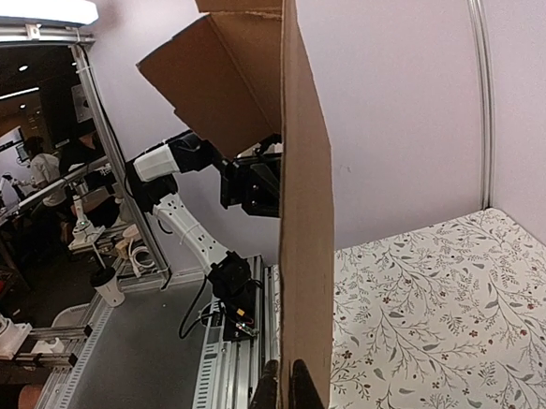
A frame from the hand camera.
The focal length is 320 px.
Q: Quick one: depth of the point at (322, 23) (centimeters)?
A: The depth is 66.0 centimeters.
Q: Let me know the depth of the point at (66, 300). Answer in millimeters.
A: The point at (66, 300) sits about 2397 millimeters away.
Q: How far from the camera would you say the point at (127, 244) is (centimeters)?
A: That's 108.7 centimeters.
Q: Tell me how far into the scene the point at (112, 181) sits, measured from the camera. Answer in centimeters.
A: It's roughly 90.4 centimeters from the lens.
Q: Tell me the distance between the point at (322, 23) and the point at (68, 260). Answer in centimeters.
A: It comes to 369.8 centimeters.
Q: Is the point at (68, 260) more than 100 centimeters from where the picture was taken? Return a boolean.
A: True
